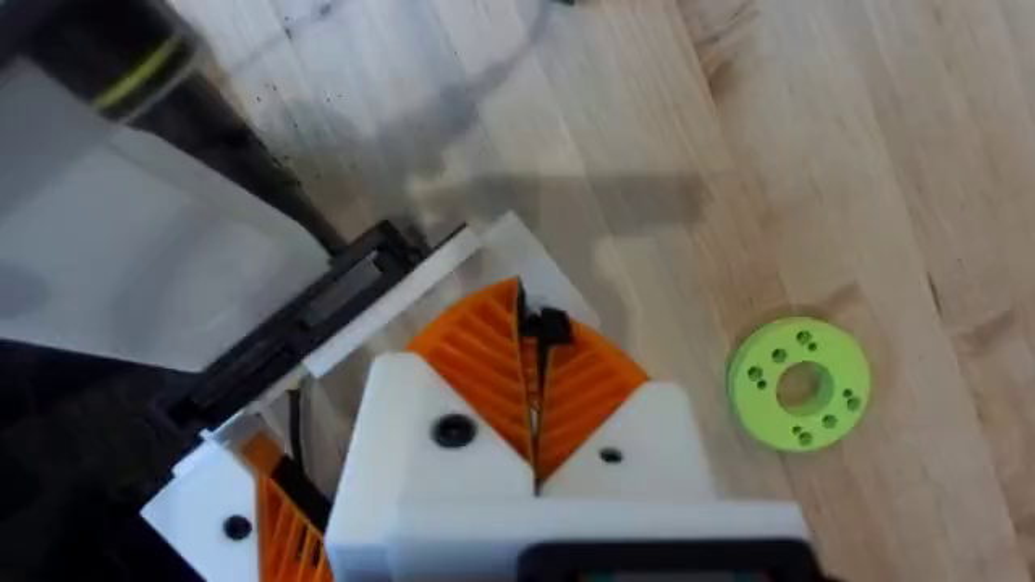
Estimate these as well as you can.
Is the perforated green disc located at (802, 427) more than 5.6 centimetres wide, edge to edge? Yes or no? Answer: yes
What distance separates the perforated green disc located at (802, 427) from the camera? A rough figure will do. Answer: Around 39 centimetres.
